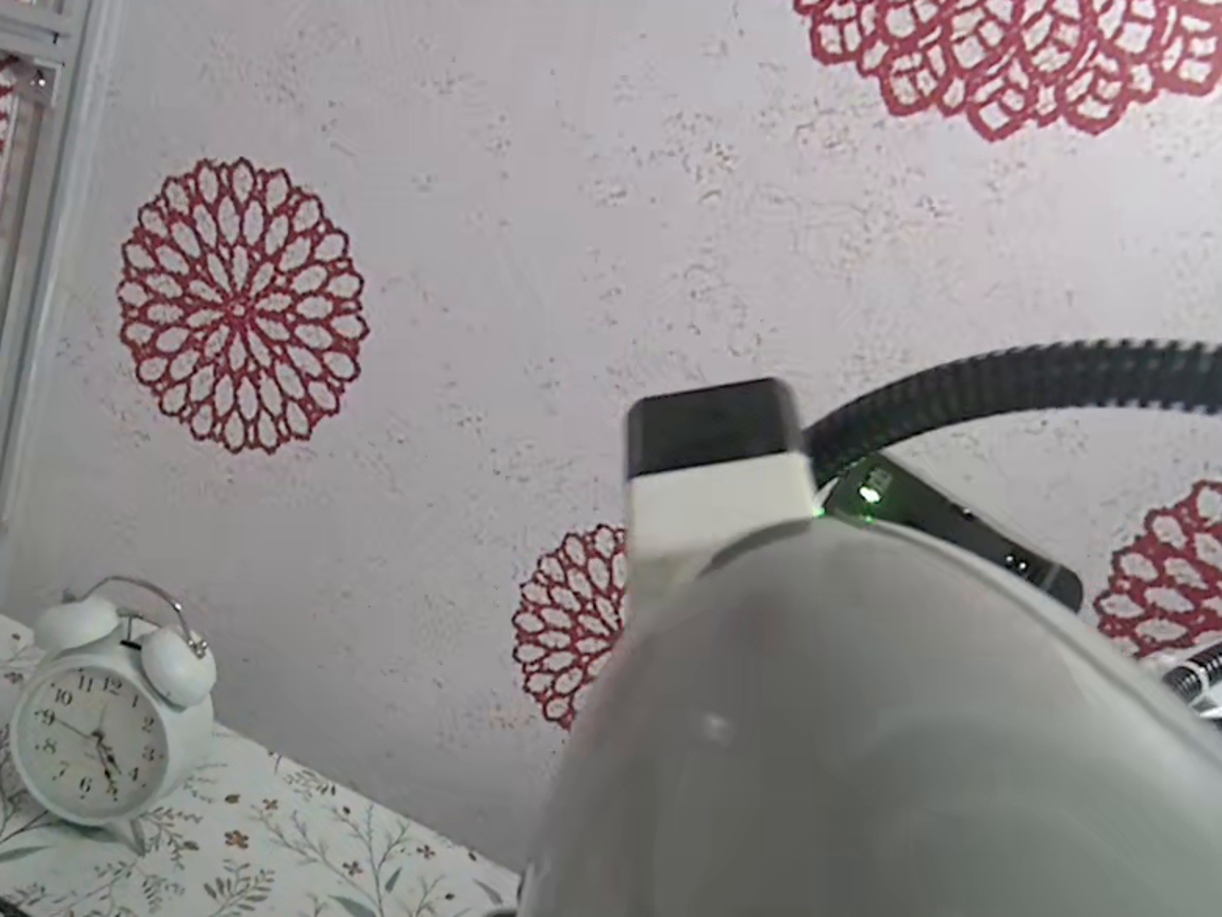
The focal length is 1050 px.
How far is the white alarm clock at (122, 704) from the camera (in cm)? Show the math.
Actual size ≈ 11.2 cm
Opposite edges: (28, 680), (213, 727)
Size in pixels = √((213 - 28)² + (727 - 680)²) = 191 px
Depth = focal length × actual size / size in pixels = 1050 × 11.2 / 191 = 61.6 cm
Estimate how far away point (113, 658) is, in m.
0.632
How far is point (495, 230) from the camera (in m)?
0.746
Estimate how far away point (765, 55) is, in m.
0.679
